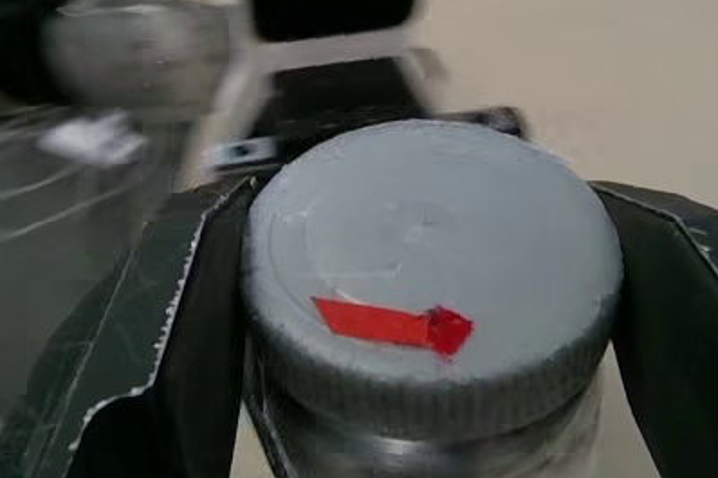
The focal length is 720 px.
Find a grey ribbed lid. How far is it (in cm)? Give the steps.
Position in the image: (419, 215)
Edges: (248, 273), (617, 286)
Span in pixels = sqrt((617 - 248)^2 + (286 - 273)^2) = 369 px
True span: about 4.1 cm
Distance = focal length * true span / span in pixels = 720 * 4.1 / 369 = 8.0 cm
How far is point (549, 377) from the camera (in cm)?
7.3
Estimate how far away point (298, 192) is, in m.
0.091
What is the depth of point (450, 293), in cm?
7.8
